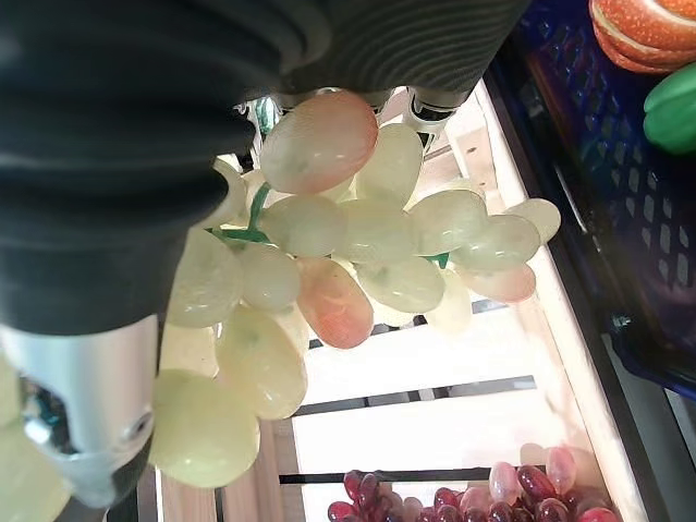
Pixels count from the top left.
- farther from viewpoint the surface at (x=489, y=46) vs the surface at (x=170, y=274): the surface at (x=489, y=46)
- the surface at (x=512, y=398) distance from viewpoint: 33.0 cm
- the surface at (x=535, y=440) distance from the surface at (x=512, y=398): 3.9 cm
- distance camera to the surface at (x=606, y=337): 22.6 cm
- est. distance the surface at (x=45, y=489) to the surface at (x=489, y=46): 14.3 cm
